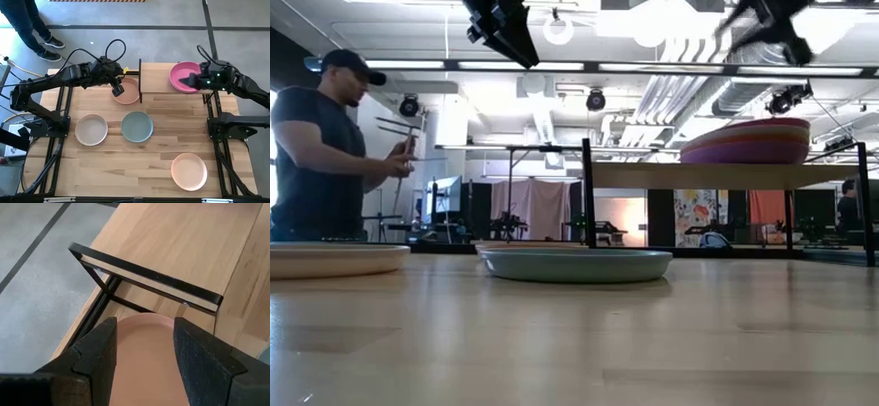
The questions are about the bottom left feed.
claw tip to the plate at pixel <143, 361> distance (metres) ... 0.30
